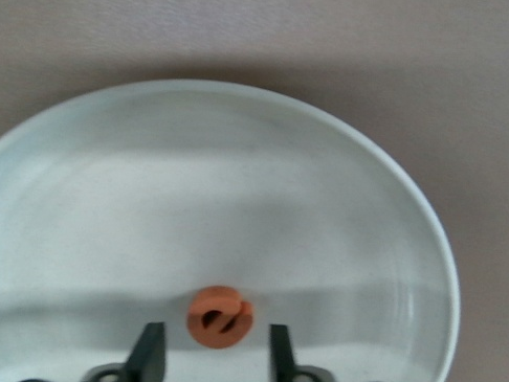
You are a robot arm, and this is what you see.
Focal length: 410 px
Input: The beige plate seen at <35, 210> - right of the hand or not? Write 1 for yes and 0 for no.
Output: 0
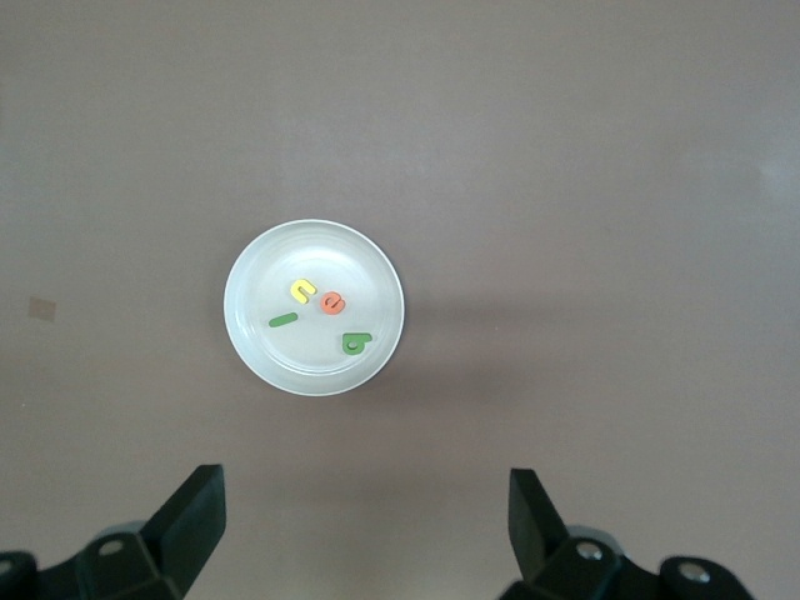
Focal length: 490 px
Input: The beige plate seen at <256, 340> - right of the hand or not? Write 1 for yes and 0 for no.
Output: 0
